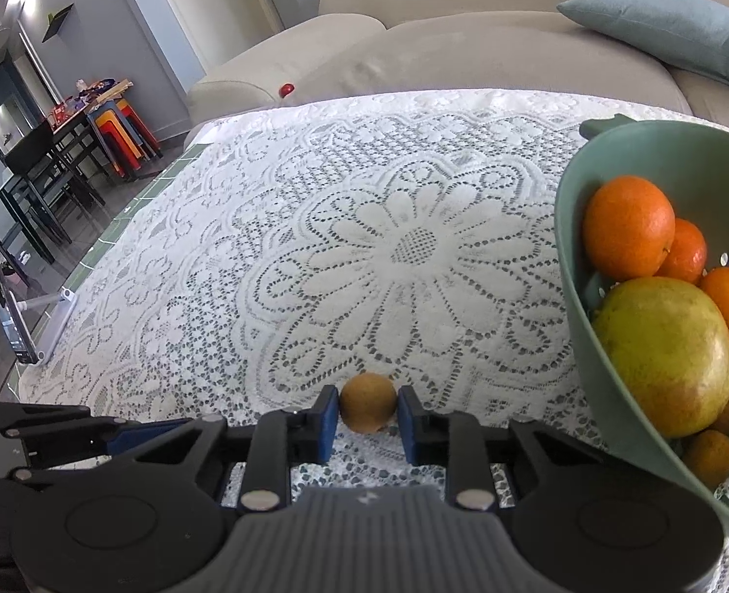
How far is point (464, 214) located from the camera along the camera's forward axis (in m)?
0.24

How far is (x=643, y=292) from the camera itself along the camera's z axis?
104 millimetres

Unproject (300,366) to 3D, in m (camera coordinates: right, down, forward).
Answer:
(-0.036, 0.039, 0.205)

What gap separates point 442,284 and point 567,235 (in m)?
0.10

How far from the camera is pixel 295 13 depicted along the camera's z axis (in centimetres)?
214.0

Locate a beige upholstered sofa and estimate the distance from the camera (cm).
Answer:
(423, 51), 52.8 cm

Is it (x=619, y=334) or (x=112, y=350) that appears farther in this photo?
(x=112, y=350)

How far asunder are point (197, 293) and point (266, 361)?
0.11 metres

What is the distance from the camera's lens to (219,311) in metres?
0.26

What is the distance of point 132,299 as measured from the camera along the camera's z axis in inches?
12.59

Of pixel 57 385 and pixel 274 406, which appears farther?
pixel 57 385

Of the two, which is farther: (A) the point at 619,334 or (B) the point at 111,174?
(B) the point at 111,174

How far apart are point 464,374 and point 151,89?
2686 mm

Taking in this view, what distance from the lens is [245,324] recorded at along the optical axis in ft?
0.79

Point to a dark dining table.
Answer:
(42,139)

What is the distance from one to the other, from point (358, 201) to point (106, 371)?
0.27 meters

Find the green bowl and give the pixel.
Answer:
[570, 291]

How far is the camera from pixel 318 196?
316 mm

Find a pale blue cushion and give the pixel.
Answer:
(668, 32)

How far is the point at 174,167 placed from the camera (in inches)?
21.57

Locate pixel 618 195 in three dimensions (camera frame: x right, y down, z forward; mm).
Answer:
(101, -41, 117)
